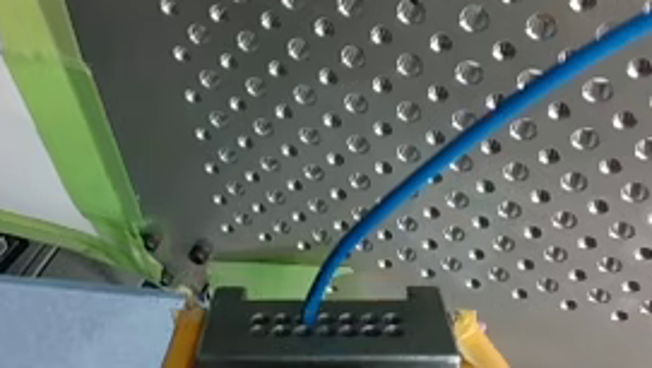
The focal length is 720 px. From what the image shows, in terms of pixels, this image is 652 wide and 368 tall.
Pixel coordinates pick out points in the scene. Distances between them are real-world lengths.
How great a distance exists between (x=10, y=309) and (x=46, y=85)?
176mm

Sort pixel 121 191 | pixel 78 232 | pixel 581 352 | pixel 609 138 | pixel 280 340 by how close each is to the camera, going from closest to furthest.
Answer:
pixel 280 340
pixel 609 138
pixel 581 352
pixel 121 191
pixel 78 232

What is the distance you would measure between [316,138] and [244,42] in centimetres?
4.8

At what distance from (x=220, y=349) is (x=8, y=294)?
0.364m

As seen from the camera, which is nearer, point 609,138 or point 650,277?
point 609,138

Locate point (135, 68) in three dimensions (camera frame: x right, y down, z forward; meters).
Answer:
(-0.078, -0.047, 0.301)

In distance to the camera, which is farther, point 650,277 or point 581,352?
point 581,352

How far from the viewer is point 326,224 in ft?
1.077

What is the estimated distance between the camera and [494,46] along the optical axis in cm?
23.7

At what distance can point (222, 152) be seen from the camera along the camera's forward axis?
12.69 inches

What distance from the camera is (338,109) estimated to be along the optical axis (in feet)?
0.911

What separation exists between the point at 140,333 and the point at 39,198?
0.100 metres

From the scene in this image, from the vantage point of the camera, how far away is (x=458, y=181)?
0.281 m

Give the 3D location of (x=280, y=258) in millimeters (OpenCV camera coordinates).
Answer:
(-23, 37, 360)

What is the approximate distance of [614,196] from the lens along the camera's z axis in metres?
0.260

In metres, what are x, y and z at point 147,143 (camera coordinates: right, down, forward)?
(-0.081, -0.019, 0.332)

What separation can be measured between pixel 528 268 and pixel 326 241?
0.302 ft

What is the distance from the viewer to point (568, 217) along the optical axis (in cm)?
27.8

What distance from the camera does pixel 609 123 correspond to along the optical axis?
0.241 meters

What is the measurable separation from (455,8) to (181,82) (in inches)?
4.71

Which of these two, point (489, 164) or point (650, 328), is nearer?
point (489, 164)

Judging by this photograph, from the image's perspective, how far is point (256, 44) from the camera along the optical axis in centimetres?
27.2

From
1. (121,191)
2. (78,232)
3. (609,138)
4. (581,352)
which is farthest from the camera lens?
(78,232)
